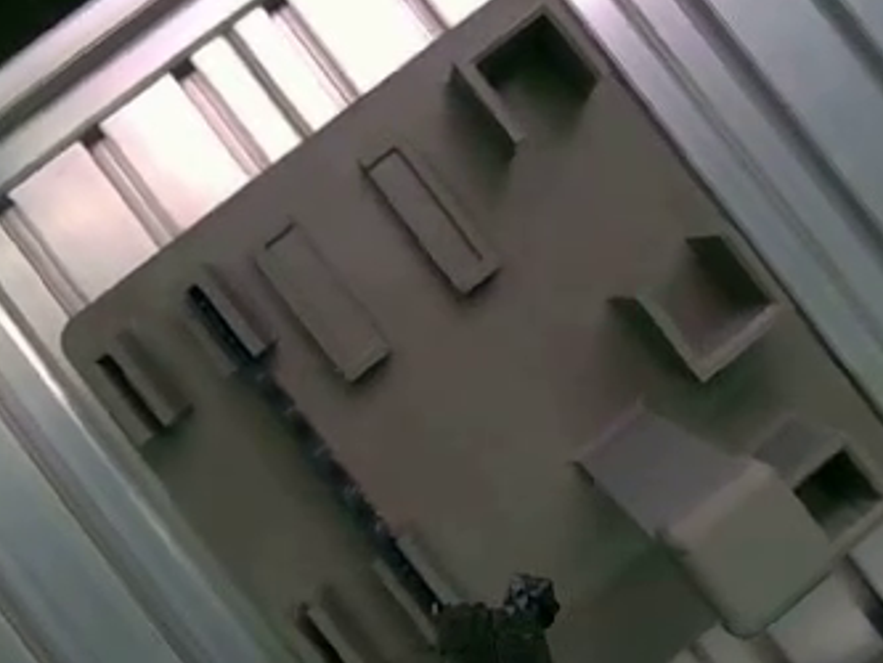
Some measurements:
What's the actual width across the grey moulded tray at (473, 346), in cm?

That'd be about 20.0 centimeters.

